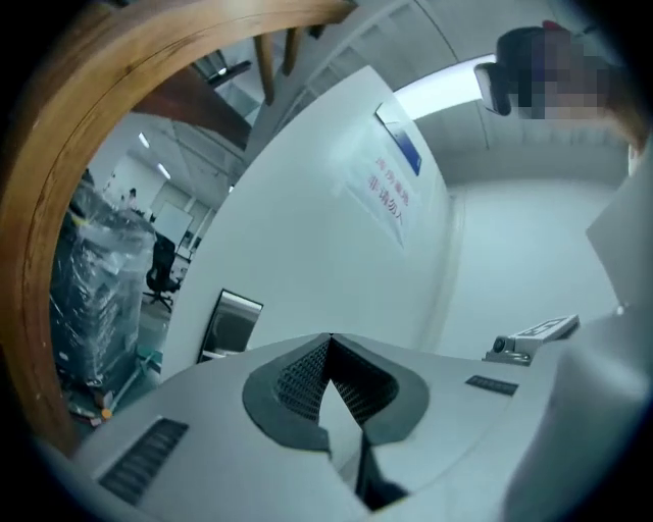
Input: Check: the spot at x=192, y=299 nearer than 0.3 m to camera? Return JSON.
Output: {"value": true}
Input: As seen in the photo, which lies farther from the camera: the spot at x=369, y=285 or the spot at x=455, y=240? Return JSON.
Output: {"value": "spot at x=455, y=240"}
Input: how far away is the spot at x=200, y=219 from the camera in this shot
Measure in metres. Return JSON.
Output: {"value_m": 2.703}
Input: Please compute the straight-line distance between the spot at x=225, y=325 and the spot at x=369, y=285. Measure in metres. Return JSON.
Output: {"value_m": 0.311}
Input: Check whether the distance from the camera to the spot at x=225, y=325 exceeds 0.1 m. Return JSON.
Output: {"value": true}
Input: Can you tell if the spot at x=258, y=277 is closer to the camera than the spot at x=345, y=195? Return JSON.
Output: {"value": true}
